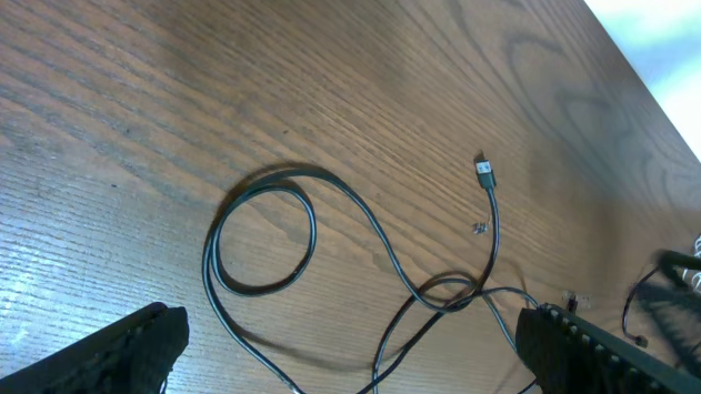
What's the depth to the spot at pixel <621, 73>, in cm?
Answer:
around 45.2 centimetres
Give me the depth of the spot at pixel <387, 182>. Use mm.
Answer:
around 302 millimetres
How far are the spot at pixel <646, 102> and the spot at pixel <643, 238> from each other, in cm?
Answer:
around 21.1 centimetres
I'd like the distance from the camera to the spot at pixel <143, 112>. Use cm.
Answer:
around 21.1 centimetres
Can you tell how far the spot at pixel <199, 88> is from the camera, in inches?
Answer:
around 8.8 inches
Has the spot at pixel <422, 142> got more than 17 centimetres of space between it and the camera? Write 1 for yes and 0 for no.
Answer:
1
